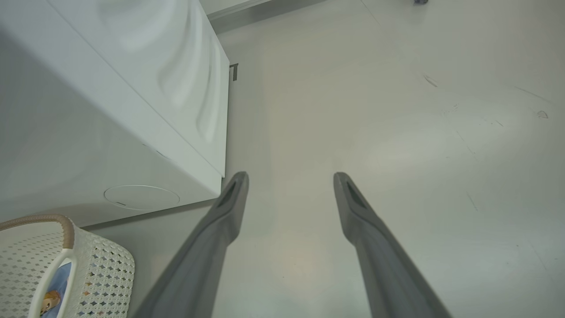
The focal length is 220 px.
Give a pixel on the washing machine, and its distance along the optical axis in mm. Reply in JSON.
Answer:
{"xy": [111, 111], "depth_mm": 214}

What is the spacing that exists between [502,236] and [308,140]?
1.112ft

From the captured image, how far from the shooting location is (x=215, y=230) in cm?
7.8

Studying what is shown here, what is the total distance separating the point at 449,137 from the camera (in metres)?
0.378

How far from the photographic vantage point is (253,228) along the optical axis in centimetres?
38.3

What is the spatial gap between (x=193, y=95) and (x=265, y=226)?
265mm

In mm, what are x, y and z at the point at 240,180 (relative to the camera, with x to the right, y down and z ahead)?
(-19, 3, 106)

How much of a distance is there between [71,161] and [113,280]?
200 mm

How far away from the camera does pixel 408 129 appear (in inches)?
16.09

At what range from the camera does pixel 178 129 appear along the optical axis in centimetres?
32.2

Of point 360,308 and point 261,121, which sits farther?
point 261,121

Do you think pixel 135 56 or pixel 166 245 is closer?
pixel 135 56

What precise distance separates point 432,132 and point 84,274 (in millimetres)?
598

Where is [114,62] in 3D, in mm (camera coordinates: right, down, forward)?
(-175, -119, 227)

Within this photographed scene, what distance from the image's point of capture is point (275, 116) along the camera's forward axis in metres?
0.527

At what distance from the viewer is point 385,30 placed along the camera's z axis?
1.974 ft

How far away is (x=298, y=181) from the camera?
412 millimetres

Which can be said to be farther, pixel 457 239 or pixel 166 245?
pixel 166 245
